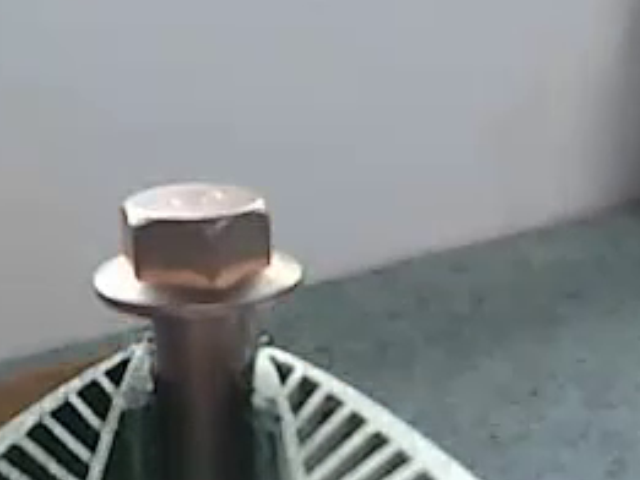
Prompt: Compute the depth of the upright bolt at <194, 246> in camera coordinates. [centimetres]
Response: 11.4

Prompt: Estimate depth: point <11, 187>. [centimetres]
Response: 50.3

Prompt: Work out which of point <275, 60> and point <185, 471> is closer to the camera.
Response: point <185, 471>

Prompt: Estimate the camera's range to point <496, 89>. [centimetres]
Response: 62.3

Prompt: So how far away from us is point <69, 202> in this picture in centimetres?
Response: 52.0

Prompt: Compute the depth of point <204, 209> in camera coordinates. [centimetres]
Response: 11.5

